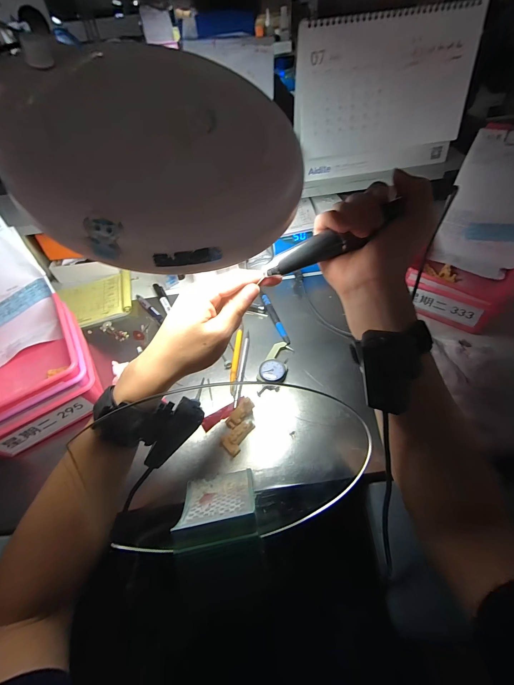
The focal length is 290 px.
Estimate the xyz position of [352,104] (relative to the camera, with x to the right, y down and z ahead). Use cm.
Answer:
(15.1, -37.5, 45.0)

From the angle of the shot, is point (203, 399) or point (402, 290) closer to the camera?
point (402, 290)

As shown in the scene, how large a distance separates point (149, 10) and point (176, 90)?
1.970m

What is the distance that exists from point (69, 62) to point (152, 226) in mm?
155

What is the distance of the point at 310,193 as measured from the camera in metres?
0.531

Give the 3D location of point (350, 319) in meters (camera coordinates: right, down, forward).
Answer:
(0.089, -0.022, 0.273)

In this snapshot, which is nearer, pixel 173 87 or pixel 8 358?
pixel 173 87

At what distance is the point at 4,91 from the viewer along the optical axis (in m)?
0.190

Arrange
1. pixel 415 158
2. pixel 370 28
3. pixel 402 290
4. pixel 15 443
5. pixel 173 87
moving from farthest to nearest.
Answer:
pixel 415 158
pixel 370 28
pixel 15 443
pixel 402 290
pixel 173 87

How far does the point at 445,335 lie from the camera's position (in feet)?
1.478

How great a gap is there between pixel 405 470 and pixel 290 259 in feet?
0.747

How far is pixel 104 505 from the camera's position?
0.263 m

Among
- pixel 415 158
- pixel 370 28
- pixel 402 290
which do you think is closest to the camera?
pixel 402 290

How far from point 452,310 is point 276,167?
36.4cm

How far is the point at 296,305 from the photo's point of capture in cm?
51.1

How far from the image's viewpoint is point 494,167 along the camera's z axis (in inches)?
17.33

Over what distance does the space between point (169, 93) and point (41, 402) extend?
1.107ft

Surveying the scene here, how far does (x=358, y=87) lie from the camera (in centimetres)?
44.0

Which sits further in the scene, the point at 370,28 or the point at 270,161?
the point at 370,28

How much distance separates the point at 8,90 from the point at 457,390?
1.677 ft

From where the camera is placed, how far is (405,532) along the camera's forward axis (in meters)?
0.300

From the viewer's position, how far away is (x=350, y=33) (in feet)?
1.321

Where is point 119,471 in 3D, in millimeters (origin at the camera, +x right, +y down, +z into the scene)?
(-128, 120, 265)
